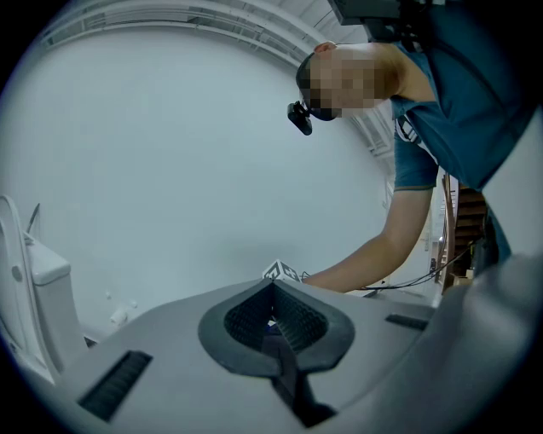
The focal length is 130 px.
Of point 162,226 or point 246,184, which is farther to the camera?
point 246,184

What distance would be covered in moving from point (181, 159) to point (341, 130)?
154.9cm

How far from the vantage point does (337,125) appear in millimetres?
1161

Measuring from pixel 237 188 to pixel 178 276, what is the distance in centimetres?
49.8

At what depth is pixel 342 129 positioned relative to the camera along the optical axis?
1.202 m

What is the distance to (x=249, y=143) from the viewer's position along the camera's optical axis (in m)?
0.660

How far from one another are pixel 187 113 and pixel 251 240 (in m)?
0.764

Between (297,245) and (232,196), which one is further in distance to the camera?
(297,245)

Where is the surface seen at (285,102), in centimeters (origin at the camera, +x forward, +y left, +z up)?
(81.1, -10.9, 89.9)

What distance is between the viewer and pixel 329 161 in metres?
1.003

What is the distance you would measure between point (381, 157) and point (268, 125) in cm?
206.1

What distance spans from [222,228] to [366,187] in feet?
5.456

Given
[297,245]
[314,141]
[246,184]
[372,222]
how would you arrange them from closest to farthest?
[246,184]
[297,245]
[314,141]
[372,222]

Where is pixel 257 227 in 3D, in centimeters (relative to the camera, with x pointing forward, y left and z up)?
(66.3, 7.5, -5.3)

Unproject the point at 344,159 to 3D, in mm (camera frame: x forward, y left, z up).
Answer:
(1145, -747, 591)

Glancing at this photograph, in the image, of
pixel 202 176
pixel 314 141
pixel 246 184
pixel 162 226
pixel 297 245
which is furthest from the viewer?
pixel 314 141

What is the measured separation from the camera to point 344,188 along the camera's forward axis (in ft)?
3.580

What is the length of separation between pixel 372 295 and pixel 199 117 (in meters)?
2.807

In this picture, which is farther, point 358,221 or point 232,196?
point 358,221

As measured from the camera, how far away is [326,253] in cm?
91.9

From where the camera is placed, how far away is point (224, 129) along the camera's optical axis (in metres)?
0.593

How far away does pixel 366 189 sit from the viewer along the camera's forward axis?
4.462 feet

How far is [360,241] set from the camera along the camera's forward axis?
1.213 meters
